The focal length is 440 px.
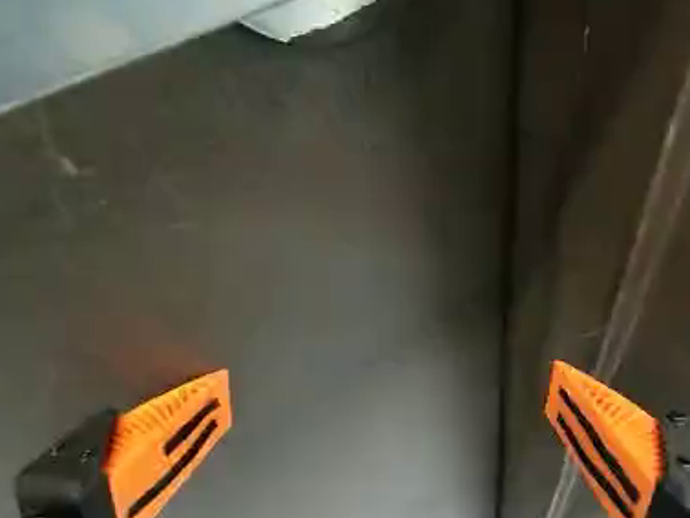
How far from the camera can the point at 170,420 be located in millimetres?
148

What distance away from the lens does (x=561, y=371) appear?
0.165 meters

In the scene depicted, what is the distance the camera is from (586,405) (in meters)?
0.143

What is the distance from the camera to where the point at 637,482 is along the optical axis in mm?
113

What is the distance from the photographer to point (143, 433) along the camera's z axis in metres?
0.135

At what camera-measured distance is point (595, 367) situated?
20.2cm

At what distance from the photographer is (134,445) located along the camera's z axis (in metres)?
0.129

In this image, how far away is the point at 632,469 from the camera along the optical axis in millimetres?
116
